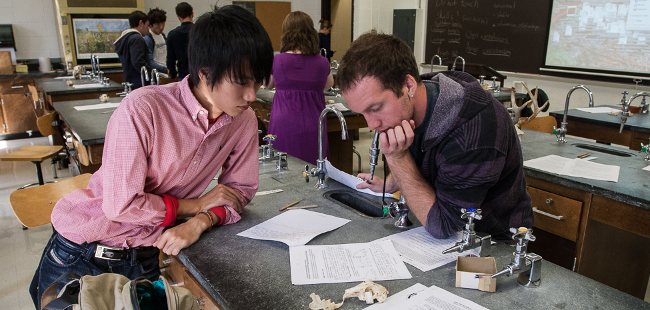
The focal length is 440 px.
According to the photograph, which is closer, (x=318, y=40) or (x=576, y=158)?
(x=576, y=158)

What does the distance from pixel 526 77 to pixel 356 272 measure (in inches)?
223

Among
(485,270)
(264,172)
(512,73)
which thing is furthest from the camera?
(512,73)

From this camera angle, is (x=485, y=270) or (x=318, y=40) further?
(x=318, y=40)

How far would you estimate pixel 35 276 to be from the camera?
4.91 ft

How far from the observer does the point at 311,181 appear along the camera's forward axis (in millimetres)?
2033

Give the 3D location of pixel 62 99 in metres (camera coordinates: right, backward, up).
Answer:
(-2.79, -4.72, 0.59)

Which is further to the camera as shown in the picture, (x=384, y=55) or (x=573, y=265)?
(x=573, y=265)

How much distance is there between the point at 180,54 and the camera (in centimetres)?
541

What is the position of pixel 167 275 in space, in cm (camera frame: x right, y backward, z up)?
(-59, -165, -45)

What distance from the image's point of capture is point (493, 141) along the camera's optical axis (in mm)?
1262

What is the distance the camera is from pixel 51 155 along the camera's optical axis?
3820mm

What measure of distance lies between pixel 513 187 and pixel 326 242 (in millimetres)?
619

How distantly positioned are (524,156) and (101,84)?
4519mm

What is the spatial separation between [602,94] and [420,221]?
488 centimetres

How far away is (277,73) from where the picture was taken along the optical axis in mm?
3215

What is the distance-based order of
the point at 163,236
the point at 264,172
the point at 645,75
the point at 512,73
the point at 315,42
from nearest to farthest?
the point at 163,236, the point at 264,172, the point at 315,42, the point at 645,75, the point at 512,73

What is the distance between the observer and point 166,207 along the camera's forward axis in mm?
1391

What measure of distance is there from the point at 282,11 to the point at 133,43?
393cm

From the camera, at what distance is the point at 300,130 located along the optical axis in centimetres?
328

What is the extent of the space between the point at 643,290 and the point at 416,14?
6008mm

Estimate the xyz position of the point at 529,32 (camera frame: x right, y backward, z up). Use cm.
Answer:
(271, -591, 163)

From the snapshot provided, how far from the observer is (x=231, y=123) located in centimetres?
149
